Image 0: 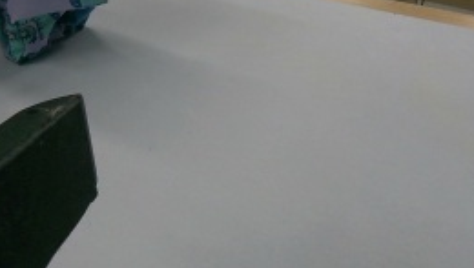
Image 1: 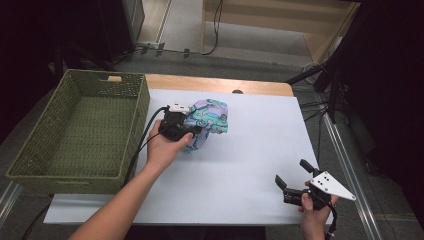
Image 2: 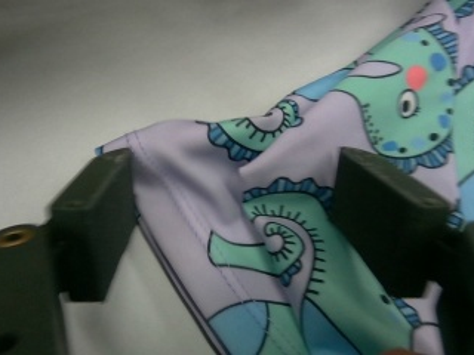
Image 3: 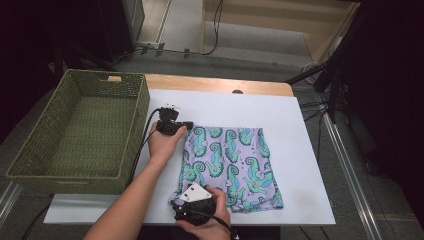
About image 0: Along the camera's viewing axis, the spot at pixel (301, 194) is 21.7 centimeters out.
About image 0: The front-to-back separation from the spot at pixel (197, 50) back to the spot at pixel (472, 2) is 100.4 centimeters.
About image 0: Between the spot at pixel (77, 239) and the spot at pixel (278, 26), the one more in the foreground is the spot at pixel (77, 239).
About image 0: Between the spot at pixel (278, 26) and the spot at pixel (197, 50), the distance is 9.1 centimeters.
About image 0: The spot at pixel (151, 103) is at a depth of 28.9 centimeters.
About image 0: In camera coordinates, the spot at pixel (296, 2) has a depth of 44.2 centimeters.
